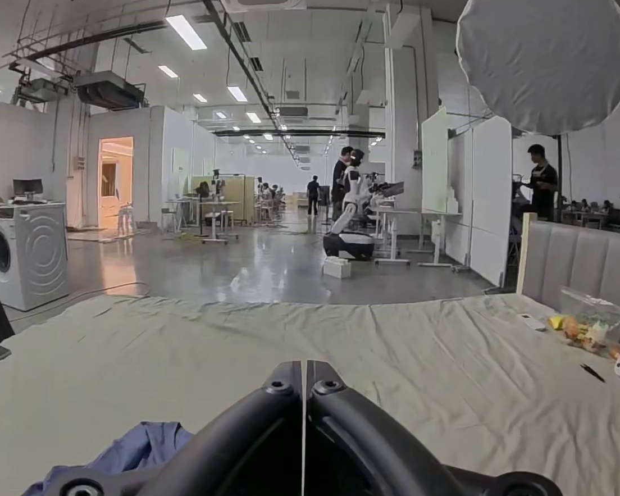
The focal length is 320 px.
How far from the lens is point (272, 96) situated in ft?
24.843

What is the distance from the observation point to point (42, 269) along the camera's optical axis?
79.51 inches

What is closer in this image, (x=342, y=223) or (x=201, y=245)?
(x=342, y=223)

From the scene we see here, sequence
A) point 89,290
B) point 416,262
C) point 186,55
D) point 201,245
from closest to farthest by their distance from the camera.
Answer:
point 89,290 → point 416,262 → point 201,245 → point 186,55

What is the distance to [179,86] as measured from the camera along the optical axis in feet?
22.676

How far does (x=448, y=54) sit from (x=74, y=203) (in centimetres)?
901.6

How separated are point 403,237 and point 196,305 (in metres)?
5.151

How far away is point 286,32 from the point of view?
6.562 metres

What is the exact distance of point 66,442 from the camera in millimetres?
410

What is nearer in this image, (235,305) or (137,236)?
(235,305)

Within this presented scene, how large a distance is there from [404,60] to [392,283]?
493.0 cm

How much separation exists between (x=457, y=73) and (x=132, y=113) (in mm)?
7462

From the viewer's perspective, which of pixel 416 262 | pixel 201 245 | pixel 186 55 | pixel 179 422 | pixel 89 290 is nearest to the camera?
pixel 179 422

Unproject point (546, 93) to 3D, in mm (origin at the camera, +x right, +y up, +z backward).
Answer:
(1077, 673, -1075)

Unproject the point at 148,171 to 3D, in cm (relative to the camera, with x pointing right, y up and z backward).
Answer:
(-362.4, 167.3, -644.8)

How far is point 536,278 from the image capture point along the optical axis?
47.07 inches

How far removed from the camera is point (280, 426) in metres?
0.083

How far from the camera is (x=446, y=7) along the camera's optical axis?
5.025m

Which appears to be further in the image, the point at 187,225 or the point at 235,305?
the point at 187,225

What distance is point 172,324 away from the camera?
1017mm

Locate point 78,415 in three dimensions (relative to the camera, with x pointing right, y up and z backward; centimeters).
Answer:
(-47.2, -35.9, -49.1)

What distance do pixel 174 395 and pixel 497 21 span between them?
171.5 centimetres

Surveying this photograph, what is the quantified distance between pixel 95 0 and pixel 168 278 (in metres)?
6.111
